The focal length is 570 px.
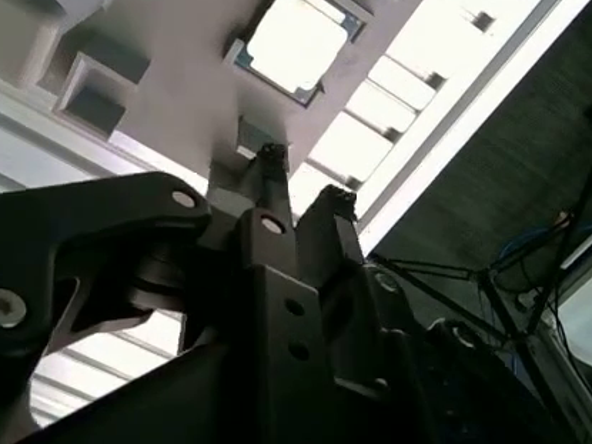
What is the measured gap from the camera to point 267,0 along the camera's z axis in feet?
1.001

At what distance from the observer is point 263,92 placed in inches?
12.99

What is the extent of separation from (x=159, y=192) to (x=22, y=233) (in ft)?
0.102

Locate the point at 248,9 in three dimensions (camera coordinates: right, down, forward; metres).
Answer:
(-0.026, -0.114, 0.306)

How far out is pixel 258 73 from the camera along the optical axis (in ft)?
1.026

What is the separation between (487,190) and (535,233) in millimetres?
177

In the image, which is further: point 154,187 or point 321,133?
point 321,133

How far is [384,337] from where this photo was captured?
10.4 centimetres

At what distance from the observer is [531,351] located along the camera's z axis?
1106mm

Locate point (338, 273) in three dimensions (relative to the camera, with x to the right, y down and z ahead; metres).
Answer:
(0.009, 0.012, 0.128)

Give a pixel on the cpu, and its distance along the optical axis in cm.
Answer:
(297, 42), 30.2 cm

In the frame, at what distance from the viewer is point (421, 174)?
37.1cm

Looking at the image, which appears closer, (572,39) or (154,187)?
(154,187)

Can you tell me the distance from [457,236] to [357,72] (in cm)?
114.2

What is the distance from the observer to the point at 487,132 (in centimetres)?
126.7

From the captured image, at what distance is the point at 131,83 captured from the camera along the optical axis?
284 mm

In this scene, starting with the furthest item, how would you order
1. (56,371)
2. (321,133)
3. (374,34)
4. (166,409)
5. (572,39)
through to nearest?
(572,39), (56,371), (321,133), (374,34), (166,409)

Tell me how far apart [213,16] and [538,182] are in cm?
119.2
